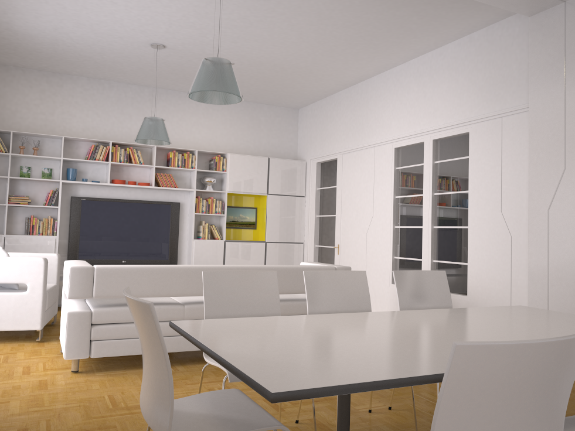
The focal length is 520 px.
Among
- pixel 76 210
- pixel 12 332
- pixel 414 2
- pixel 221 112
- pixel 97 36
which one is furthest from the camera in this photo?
pixel 221 112

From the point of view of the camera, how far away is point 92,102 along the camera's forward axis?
26.7 feet

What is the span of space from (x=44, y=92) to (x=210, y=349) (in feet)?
23.6

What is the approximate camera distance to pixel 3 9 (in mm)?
5623

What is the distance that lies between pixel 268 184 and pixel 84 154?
3003 mm

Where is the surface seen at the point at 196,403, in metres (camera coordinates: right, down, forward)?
(-0.37, 0.75, 2.11)

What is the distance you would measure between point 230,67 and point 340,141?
14.3 feet

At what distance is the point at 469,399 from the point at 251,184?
7766 millimetres

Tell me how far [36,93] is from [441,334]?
7421 millimetres

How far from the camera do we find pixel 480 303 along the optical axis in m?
5.58

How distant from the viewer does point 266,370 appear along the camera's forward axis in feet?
5.46

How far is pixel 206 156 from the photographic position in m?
8.84

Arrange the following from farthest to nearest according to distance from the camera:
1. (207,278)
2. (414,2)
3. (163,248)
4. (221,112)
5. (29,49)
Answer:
(221,112) → (163,248) → (29,49) → (414,2) → (207,278)

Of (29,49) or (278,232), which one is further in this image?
(278,232)

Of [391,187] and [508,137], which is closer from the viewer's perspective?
[508,137]

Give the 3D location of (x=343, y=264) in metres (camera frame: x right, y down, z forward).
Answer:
(0.87, 0.77, 8.10)

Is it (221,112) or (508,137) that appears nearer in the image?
(508,137)

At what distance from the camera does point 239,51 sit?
264 inches

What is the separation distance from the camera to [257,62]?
7124 mm

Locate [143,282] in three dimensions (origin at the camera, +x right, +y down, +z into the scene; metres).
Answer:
(-1.20, 0.56, 4.33)

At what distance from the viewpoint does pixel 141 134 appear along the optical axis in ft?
20.9

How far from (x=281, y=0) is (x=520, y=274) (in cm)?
362

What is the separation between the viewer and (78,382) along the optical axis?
3919 mm
